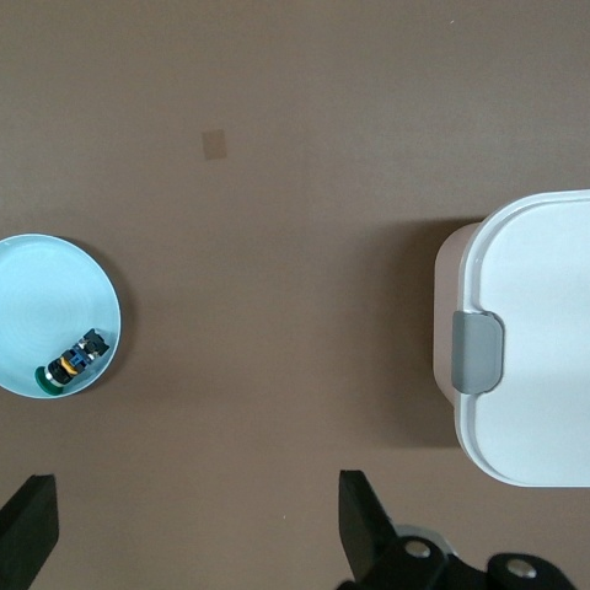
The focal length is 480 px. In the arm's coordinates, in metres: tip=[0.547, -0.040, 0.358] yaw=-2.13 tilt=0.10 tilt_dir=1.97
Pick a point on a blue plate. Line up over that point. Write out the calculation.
Blue plate: at (35, 291)
Where the gripper would land: (241, 299)
Error right in the picture ≈ -0.233 m
Error up in the picture ≈ 0.011 m
Picture right, in the arm's axes = (cos(yaw), sin(yaw)) = (cos(-2.13), sin(-2.13)) = (-0.531, -0.848)
Picture up, in the arm's axes = (-sin(yaw), cos(yaw)) = (0.848, -0.531)
Move = error right * picture right + error up * picture up = -0.233 * (-0.531, -0.848) + 0.011 * (0.848, -0.531) = (0.133, 0.192) m
New position = tip + move = (0.547, -0.040) + (0.133, 0.192) = (0.680, 0.152) m
Distance to move = sqrt(0.133^2 + 0.192^2) = 0.234 m
Lined up to begin with (within 0.02 m)? 0.234 >= 0.02, so no
